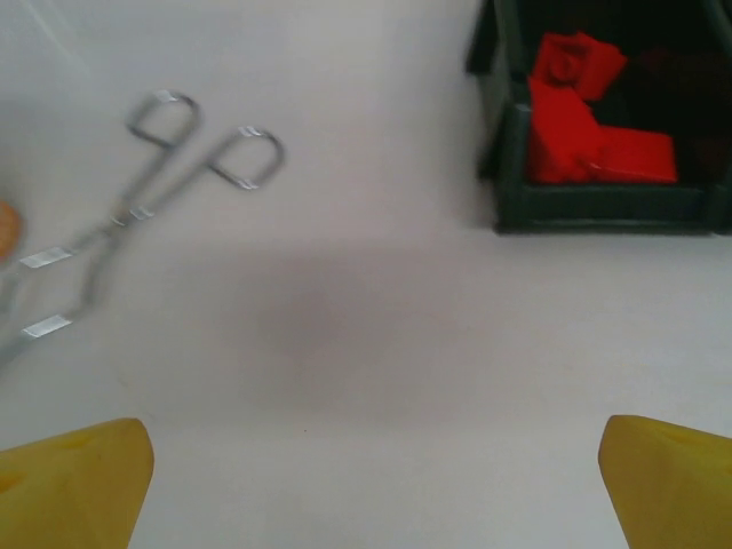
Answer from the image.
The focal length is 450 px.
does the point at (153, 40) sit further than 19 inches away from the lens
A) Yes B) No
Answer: B)
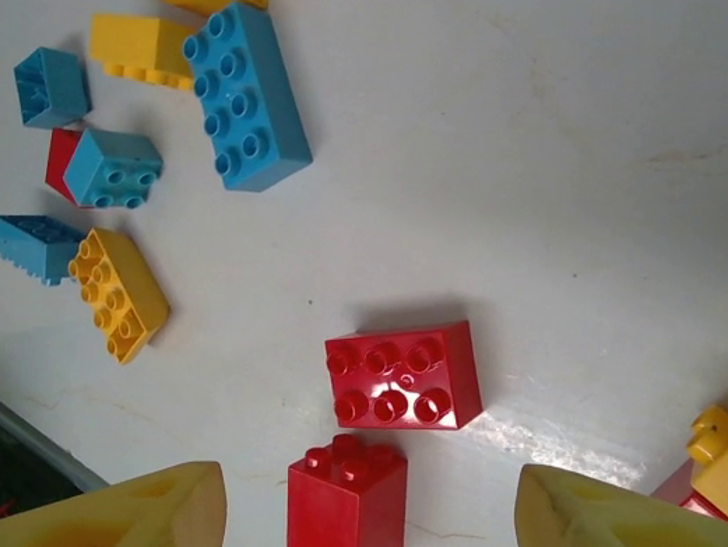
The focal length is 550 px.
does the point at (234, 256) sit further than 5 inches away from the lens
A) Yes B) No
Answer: A)
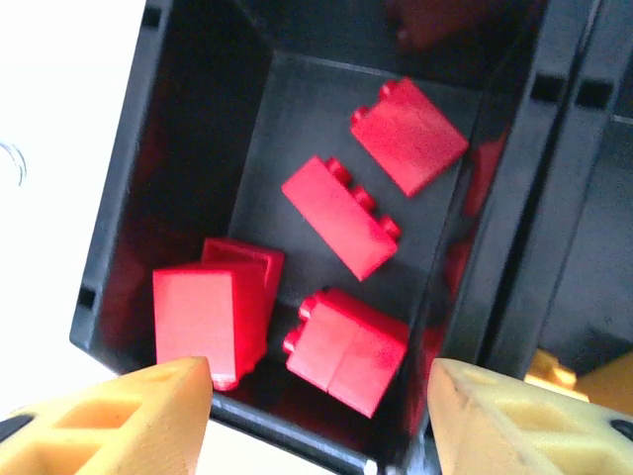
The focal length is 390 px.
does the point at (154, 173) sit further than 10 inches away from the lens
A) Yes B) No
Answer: B)
